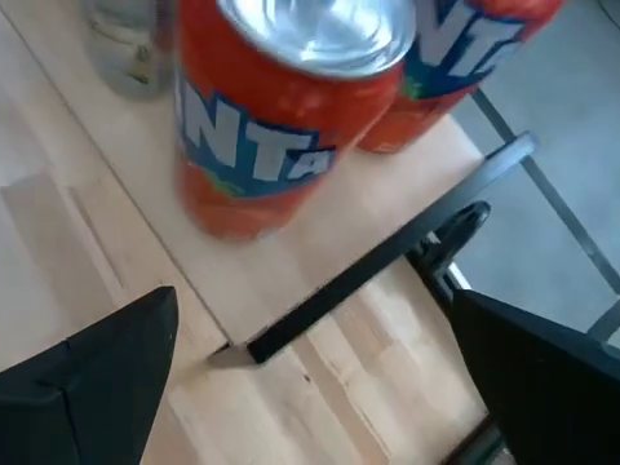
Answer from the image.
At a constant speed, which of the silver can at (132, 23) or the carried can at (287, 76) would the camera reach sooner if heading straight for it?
the carried can
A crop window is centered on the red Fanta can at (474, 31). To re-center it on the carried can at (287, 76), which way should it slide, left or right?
left
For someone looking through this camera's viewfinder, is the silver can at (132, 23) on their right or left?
left
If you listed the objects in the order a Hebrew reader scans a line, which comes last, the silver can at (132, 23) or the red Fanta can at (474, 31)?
the silver can
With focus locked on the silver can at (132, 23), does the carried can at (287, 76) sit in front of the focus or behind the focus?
in front of the focus
